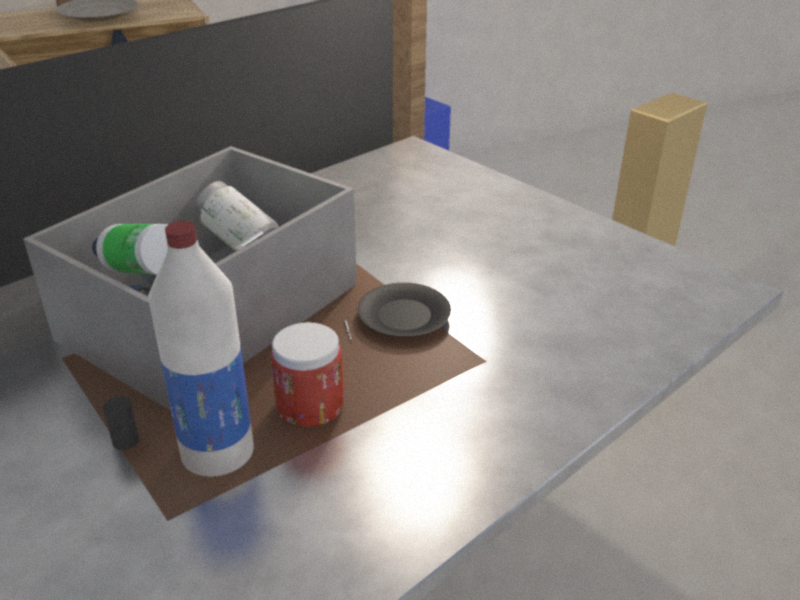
the plate at (404, 309)/the bottle at (201, 356) closer to camera: The bottle.
the jar at (307, 374) distance to camera: 98 cm.
pixel (592, 111) distance to camera: 412 cm.
